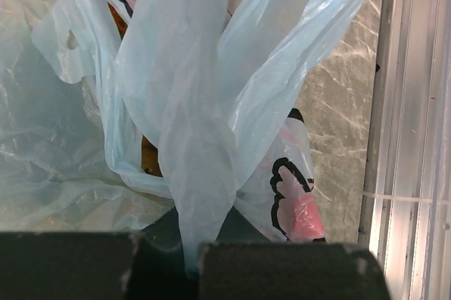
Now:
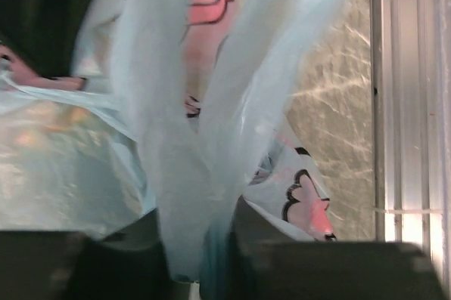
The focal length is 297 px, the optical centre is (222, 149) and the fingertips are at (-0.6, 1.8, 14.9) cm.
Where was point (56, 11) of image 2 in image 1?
out of view
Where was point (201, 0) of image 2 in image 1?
out of view
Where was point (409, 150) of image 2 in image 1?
[406, 133]
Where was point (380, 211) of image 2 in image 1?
[369, 195]
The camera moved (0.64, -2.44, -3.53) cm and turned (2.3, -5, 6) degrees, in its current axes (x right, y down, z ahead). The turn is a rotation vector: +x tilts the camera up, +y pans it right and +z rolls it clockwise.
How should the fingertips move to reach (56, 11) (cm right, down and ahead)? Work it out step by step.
Same point in image 1: out of view, so can't triangulate
Depth by eye ≈ 14.2 cm
Right of the camera ≈ -8.1 cm
Down from the camera ≈ -6.7 cm
From the fingertips = (right, down, depth) − fingertips = (-8.1, -6.7, 14.2) − (-0.6, 1.8, 14.9) = (-7.5, -8.5, -0.7) cm
If I closed now, would that point be between the fingertips? no
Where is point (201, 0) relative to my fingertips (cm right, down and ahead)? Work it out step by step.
Same point in image 1: out of view, so can't triangulate
Depth by eye ≈ 20.2 cm
Right of the camera = (x − centre x) × depth ÷ focal length = (201 − 222) × 20.2 ÷ 297 = -1.4 cm
Down from the camera = (y − centre y) × depth ÷ focal length = (0 − 149) × 20.2 ÷ 297 = -10.1 cm
From the fingertips = (right, down, depth) − fingertips = (-1.4, -10.1, 20.2) − (-0.6, 1.8, 14.9) = (-0.8, -11.9, 5.3) cm
If I closed now, would that point be between the fingertips? no
